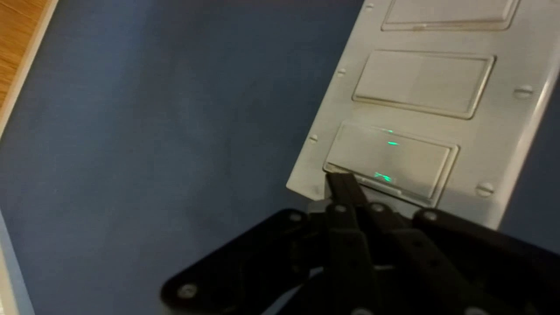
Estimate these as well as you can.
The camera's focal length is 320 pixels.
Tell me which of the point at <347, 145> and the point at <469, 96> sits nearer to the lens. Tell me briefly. The point at <469, 96>, I think.
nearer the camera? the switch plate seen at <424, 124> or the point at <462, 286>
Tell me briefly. the point at <462, 286>
